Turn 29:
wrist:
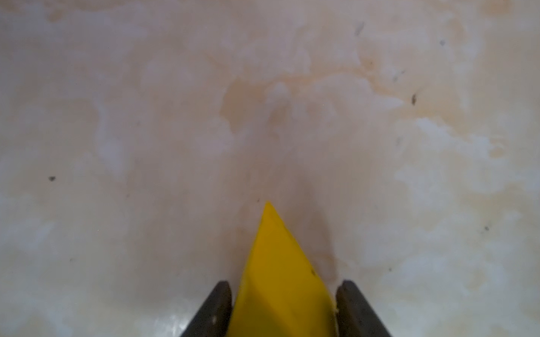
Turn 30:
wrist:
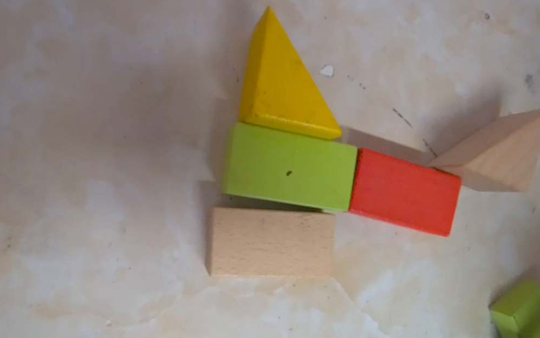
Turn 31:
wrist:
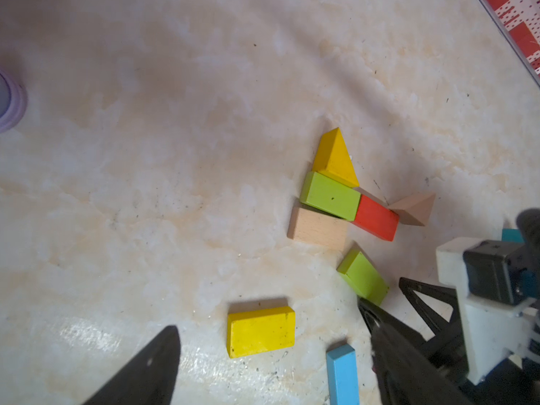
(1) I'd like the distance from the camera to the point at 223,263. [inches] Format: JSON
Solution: {"answer_in": 8.5}
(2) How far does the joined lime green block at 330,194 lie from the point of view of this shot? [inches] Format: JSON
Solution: {"answer_in": 9.4}
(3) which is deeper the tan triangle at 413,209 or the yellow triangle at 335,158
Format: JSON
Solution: {"answer": "tan triangle"}
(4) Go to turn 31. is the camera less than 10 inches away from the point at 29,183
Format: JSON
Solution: {"answer": true}
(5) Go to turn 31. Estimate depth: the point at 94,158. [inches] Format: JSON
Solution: {"answer_in": 7.1}
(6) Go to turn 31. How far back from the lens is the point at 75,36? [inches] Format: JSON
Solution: {"answer_in": 6.9}
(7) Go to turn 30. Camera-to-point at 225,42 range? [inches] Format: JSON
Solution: {"answer_in": 7.0}
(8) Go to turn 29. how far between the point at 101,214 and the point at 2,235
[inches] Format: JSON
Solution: {"answer_in": 1.5}
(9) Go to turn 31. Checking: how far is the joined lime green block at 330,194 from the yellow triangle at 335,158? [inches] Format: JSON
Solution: {"answer_in": 1.3}
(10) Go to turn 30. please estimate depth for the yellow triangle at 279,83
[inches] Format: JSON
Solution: {"answer_in": 6.1}
